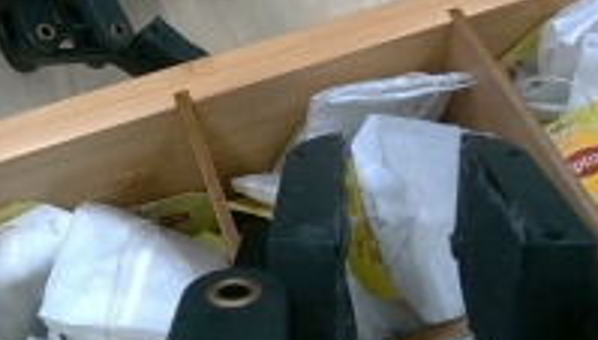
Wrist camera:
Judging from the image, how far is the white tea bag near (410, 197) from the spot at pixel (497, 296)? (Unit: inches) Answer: Approximately 0.9 in.
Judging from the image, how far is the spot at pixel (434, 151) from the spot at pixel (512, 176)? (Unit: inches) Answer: Approximately 1.1 in.
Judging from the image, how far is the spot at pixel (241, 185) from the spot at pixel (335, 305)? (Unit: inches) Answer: Approximately 3.6 in.
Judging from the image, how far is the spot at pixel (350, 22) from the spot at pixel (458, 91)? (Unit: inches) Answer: Approximately 1.3 in.
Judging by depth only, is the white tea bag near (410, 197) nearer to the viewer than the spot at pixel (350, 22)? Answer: Yes.
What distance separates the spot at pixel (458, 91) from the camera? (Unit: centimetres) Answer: Approximately 16.3 cm.
